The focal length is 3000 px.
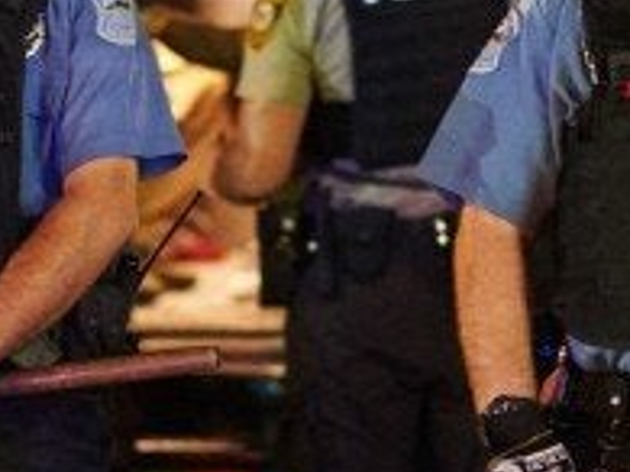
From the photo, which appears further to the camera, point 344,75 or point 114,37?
point 344,75

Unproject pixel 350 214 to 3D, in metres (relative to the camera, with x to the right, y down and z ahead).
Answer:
(0.07, -0.04, 6.13)

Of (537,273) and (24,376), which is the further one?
(537,273)

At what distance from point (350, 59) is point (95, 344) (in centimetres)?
187

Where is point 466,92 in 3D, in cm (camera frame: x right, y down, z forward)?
(22, -21, 431)

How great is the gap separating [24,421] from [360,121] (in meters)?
1.98

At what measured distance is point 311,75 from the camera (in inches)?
246

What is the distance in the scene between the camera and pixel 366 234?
6108mm

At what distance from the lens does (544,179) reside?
4221 mm

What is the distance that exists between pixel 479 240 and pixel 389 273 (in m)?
1.84

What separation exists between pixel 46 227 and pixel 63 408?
283mm

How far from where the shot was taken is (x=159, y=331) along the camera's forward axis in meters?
8.49

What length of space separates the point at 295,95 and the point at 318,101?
2.9 inches

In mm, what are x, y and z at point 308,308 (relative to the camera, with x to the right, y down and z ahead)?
(-14, 150, 6195)

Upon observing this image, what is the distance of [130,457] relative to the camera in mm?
6574

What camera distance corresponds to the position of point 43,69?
432 cm

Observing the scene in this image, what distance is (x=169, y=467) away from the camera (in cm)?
772

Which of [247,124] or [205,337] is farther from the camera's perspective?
[205,337]

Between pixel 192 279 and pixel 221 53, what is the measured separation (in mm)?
1543

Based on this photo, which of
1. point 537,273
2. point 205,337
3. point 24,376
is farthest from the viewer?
point 205,337

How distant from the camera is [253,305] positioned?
29.7 ft

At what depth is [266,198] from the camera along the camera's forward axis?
6.42 meters

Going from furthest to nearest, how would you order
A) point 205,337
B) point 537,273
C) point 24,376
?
point 205,337 > point 537,273 > point 24,376
